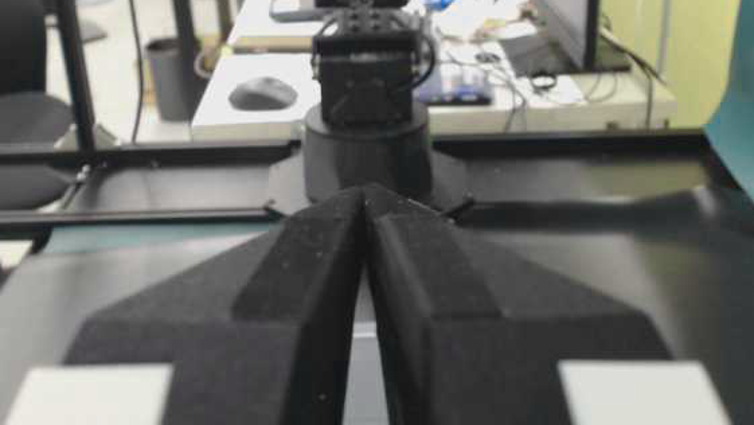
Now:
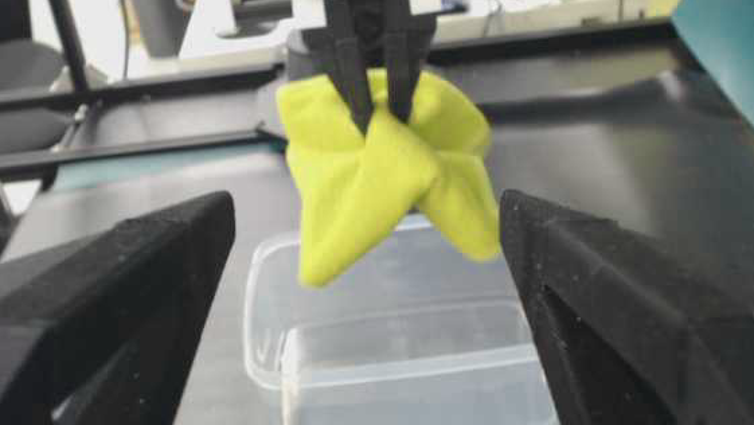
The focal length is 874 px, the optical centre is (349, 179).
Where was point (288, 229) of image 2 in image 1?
hidden
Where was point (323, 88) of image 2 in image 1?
moved
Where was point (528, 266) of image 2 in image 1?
on the gripper
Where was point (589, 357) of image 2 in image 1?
on the gripper
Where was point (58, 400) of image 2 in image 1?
on the gripper
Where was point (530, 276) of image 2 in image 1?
on the gripper
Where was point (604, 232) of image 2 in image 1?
on the gripper
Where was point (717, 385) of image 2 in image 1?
on the gripper
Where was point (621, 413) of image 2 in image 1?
on the gripper
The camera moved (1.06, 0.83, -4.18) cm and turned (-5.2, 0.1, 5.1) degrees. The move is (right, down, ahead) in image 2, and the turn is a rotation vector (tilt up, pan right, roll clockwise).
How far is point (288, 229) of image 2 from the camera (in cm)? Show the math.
Same point in image 1: hidden, so can't triangulate
Estimated depth ≈ 66.1 cm
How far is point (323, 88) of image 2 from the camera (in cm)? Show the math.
Same point in image 1: it moved, so can't triangulate
Estimated depth ≈ 40.7 cm
